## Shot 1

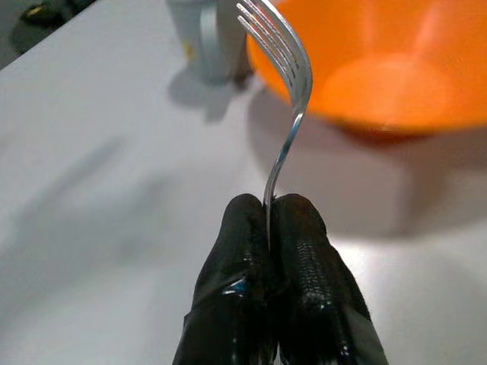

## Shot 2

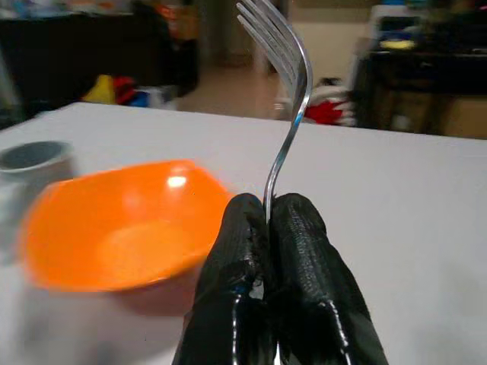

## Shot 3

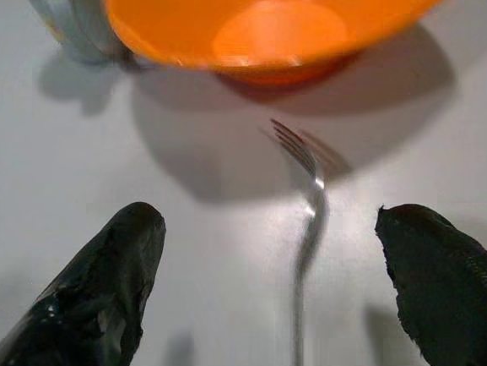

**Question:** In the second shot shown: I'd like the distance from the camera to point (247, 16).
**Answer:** It's roughly 11.8 centimeters from the lens.

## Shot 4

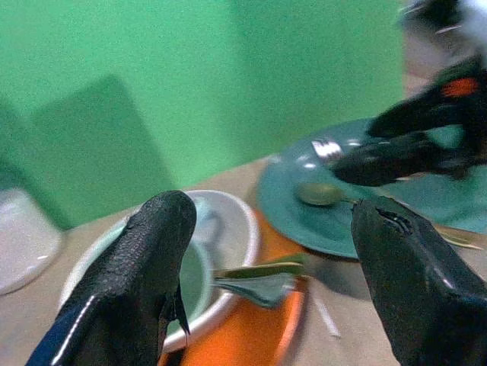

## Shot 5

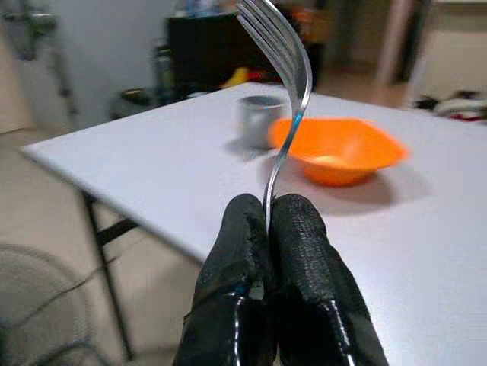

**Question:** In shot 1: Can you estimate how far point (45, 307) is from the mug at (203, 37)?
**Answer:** Around 20.0 centimeters, point to point.

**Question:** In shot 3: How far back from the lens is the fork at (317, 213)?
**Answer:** Somewhere near 15.3 centimeters.

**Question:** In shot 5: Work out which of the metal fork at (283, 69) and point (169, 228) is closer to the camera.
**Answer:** The metal fork at (283, 69) is in front.

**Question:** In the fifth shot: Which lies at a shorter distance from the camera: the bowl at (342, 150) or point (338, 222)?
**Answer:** Point (338, 222) is nearer.

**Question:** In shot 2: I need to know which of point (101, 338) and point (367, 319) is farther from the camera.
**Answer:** It would be point (101, 338).

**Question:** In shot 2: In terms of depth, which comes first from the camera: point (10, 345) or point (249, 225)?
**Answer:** Point (249, 225), I think.

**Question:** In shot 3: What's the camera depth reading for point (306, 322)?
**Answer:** 13.0 centimeters from the camera.

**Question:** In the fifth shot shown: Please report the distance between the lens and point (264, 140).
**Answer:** Maybe 48.0 centimeters.

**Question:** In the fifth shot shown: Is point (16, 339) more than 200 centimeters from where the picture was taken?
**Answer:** no

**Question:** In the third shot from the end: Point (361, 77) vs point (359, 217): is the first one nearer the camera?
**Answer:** no

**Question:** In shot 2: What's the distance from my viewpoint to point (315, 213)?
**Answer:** I'd estimate 8.5 centimeters.

